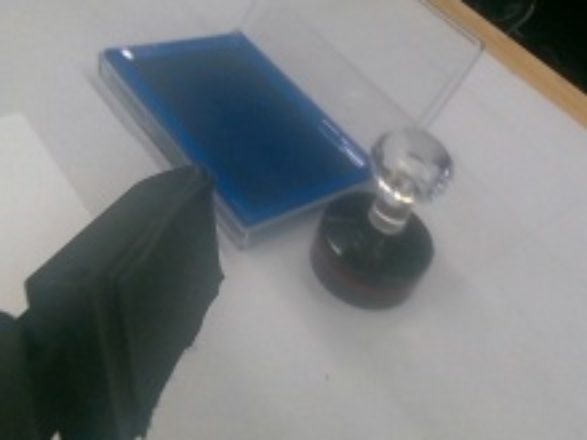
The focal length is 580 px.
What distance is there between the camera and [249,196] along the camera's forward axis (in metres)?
0.27

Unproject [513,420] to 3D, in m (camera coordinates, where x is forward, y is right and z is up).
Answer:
(0.234, 0.091, -0.083)

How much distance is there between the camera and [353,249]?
24.6cm

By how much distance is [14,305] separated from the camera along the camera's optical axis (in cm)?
22.4

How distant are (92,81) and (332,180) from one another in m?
0.14

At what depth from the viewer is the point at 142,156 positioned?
290 millimetres

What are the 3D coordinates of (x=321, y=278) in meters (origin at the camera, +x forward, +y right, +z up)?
(0.259, 0.013, -0.026)

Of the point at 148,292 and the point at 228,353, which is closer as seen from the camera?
the point at 148,292

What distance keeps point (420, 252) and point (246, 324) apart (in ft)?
0.26

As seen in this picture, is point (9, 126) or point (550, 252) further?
point (550, 252)

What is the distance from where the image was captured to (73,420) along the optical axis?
7.2 cm

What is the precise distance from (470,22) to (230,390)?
462 mm

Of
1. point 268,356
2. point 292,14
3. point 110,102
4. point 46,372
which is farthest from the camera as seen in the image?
point 292,14

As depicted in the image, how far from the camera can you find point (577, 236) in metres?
0.33

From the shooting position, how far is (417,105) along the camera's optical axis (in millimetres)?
293

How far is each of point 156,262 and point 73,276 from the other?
12 millimetres

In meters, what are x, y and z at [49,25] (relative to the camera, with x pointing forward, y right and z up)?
(0.343, -0.135, 0.110)

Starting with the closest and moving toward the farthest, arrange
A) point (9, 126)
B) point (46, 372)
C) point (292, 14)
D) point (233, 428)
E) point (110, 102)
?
point (46, 372)
point (233, 428)
point (9, 126)
point (110, 102)
point (292, 14)

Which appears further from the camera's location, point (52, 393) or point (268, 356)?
point (268, 356)

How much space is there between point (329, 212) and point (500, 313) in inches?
3.84

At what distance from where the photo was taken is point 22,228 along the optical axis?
247 millimetres

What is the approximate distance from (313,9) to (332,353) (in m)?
0.20

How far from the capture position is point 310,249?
268mm
